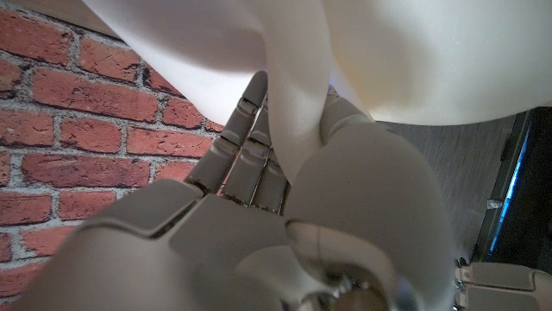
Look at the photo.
Where along the depth axis is the spot at pixel (x=116, y=69), counting from the camera? Tell me briefly.

It's 15.0 inches away.

Checking: how far is the spot at pixel (x=497, y=275) from my camera right now? Tell me briefly.

The camera is 7.1 inches from the spot at pixel (x=497, y=275).

From the camera, how far is the spot at pixel (x=435, y=134)? Tell me briefly.

Looks like 53.0 inches.

Between the spot at pixel (x=82, y=127) and the spot at pixel (x=183, y=176), what's the distance? Tell me briefly.

8.1 inches or so.

From the camera, how far is the spot at pixel (x=497, y=289)? Tell me briefly.

The camera is 6.8 inches from the spot at pixel (x=497, y=289).

